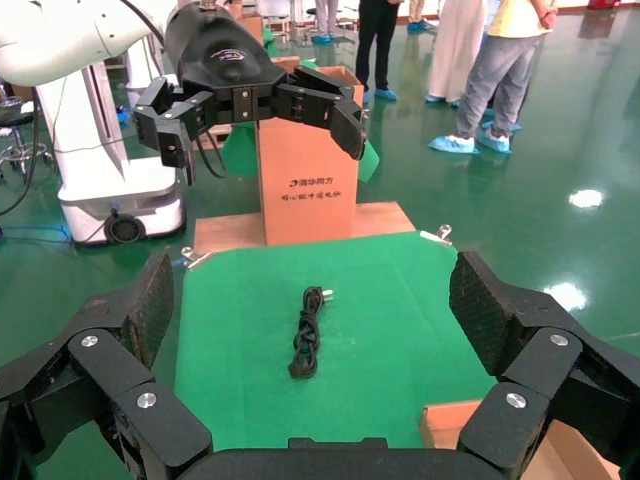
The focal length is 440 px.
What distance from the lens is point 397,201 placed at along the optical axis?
238.7 cm

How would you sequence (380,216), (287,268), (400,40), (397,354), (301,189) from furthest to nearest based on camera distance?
(400,40) > (380,216) > (301,189) > (287,268) > (397,354)

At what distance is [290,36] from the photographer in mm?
5006

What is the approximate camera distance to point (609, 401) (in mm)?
96

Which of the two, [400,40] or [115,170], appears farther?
[400,40]

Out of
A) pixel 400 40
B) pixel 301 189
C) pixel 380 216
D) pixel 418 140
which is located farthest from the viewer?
pixel 400 40

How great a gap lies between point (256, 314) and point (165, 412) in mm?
752

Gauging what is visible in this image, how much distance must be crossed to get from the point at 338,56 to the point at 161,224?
3.059 metres

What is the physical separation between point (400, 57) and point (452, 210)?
3153mm

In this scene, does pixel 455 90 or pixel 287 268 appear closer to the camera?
pixel 287 268

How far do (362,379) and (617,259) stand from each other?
1765 millimetres

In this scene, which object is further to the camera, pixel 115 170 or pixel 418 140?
pixel 418 140

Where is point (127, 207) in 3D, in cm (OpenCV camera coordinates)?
(-95.5, -16.1, 209.1)

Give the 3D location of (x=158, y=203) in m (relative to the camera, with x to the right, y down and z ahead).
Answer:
(-0.811, -0.182, 2.129)

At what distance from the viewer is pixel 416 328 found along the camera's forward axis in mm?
794

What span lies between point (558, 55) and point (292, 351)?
5.437 meters

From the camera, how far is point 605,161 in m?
2.790

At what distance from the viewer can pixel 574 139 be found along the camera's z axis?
309.0cm

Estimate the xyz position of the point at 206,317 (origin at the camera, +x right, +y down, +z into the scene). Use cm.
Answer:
(-21.4, 14.6, 80.3)

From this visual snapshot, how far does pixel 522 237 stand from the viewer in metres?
2.104

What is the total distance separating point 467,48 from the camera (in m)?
3.455

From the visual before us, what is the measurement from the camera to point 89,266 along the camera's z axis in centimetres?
197.6

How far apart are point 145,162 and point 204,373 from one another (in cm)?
186.0
